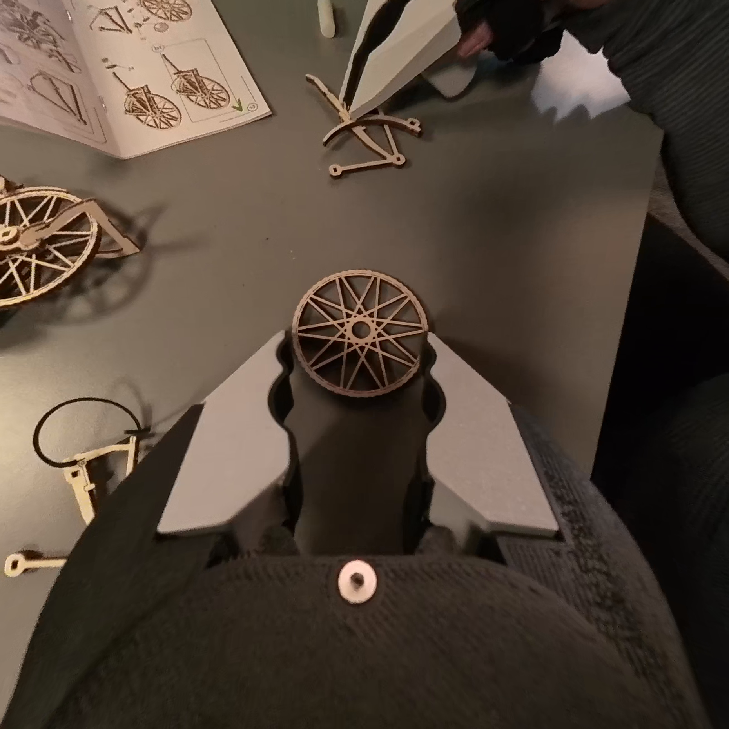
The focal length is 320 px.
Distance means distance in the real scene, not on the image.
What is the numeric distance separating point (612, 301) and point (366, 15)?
0.198m

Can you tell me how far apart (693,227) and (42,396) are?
41.7 centimetres

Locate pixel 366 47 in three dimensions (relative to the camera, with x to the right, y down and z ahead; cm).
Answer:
(0.0, -16.7, 16.8)

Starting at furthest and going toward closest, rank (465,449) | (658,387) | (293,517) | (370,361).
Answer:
(658,387)
(370,361)
(293,517)
(465,449)

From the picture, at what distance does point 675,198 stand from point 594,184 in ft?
0.323

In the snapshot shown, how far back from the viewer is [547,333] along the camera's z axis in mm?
164

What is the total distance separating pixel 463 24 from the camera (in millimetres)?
148

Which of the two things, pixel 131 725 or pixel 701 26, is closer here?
pixel 131 725

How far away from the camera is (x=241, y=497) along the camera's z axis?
0.217ft

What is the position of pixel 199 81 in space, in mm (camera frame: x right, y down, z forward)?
(-102, -174, 194)

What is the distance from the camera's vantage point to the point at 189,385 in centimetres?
14.4

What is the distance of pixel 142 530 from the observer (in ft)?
0.196

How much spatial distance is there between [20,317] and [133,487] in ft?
0.475

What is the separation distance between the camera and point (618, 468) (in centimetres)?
21.6

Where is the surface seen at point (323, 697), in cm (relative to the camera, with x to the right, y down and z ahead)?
(-0.5, 4.1, 3.9)

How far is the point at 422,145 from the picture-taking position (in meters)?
0.193

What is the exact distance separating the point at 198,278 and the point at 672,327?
0.370m

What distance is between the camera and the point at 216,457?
7.5 centimetres

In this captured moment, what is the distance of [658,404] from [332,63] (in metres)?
0.342

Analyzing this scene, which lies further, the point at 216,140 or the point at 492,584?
the point at 216,140

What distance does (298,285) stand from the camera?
162 mm

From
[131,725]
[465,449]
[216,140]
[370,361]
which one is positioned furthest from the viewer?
[216,140]

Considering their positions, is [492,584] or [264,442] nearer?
[492,584]
